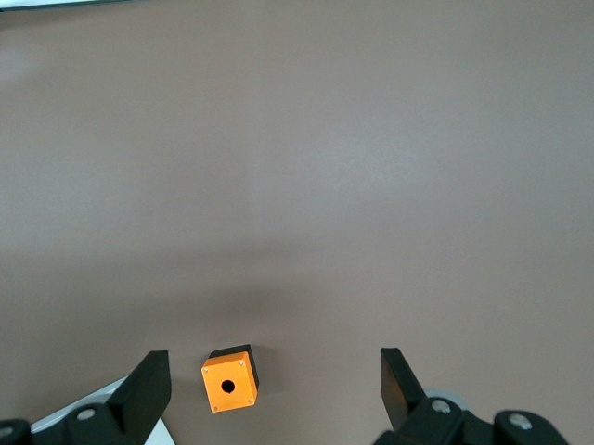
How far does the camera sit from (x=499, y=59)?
581mm

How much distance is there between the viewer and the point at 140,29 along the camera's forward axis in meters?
0.591

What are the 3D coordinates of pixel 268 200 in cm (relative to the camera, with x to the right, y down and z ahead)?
(-5.2, -3.9, 60.9)

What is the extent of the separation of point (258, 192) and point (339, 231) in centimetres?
15.1

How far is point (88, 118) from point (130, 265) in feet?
0.856

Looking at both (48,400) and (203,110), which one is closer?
(203,110)

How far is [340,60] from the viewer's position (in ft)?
1.928

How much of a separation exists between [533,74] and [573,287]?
14.35 inches

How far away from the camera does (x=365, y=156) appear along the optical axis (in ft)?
1.965

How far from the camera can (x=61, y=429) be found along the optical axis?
0.100m

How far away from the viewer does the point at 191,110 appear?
60.0 centimetres

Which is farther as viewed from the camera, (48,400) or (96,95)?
(48,400)

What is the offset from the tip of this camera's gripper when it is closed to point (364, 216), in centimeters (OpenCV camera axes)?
(12.0, -7.2, 44.3)

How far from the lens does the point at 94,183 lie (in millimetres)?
613

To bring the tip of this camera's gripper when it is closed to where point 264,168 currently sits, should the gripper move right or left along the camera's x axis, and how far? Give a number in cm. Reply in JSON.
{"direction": "left", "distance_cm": 4.8}

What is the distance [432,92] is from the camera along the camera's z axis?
588mm

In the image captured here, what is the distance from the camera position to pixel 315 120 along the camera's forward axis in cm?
59.6

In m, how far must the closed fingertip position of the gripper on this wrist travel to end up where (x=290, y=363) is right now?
0.502

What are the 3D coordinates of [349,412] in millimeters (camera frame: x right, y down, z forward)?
(89, 335, 634)

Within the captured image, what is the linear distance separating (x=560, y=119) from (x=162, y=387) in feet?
2.290

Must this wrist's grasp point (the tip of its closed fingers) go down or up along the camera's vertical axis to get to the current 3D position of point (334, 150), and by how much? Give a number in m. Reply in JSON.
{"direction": "up", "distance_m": 0.182}

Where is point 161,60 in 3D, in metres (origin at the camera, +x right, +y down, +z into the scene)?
(-0.230, -0.273, 0.595)

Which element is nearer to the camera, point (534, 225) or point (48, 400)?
point (534, 225)

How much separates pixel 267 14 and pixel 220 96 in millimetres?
155

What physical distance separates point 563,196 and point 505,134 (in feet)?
0.469
